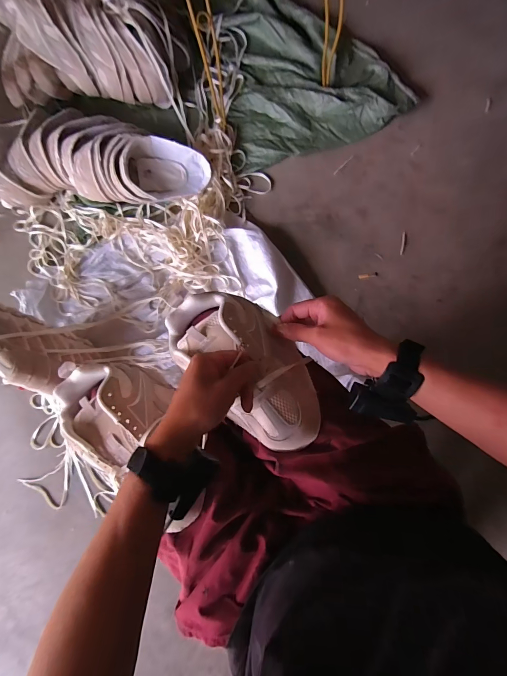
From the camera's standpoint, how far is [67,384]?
437 mm

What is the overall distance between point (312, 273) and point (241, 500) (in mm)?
706

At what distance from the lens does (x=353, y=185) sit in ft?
3.185

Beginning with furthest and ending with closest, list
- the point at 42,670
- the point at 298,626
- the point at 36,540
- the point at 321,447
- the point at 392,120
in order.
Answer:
the point at 392,120 → the point at 36,540 → the point at 321,447 → the point at 298,626 → the point at 42,670

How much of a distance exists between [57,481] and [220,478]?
723 millimetres

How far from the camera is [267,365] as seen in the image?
0.409 meters

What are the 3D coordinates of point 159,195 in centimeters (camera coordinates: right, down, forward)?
(-26.7, -40.1, 91.4)

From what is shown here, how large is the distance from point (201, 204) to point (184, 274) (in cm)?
20.0

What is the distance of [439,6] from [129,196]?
3.653 feet

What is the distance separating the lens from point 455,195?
0.930 meters

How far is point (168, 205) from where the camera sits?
3.154 feet

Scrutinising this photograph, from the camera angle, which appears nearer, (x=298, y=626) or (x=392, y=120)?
(x=298, y=626)

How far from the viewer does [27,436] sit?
95.7cm

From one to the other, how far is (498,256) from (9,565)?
1596 millimetres

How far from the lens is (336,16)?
2.497ft

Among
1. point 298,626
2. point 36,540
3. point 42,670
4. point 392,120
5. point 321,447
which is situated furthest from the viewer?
point 392,120

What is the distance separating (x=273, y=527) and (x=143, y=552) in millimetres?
191

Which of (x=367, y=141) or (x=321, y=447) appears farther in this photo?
(x=367, y=141)

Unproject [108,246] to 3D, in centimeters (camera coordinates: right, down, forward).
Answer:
(-42.9, -27.1, 96.0)

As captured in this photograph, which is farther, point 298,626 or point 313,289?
point 313,289

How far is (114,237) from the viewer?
37.58 inches

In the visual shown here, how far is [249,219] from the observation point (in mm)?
964

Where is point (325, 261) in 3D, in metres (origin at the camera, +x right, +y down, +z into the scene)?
(0.214, -0.226, 0.964)
